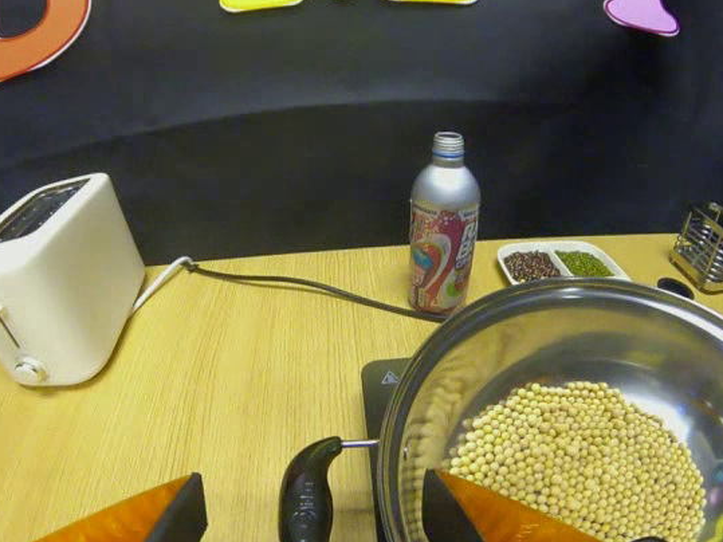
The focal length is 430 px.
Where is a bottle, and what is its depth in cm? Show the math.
Pixel: (443, 232)
Edges: (409, 224), (478, 224)
Apparent size = 478 - 409 = 69 px
Physical size ≈ 6.0 cm
Depth = focal length * physical size / apparent size = 430 * 6.0 / 69 = 37.4 cm
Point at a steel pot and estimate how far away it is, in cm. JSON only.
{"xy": [674, 376], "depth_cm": 21.7}
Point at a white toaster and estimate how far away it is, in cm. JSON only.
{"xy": [48, 277], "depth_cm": 30.8}
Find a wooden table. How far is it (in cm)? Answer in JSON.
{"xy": [219, 376], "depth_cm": 37.6}
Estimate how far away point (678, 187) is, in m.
0.529
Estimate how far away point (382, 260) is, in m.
0.513
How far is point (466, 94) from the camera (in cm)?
49.9
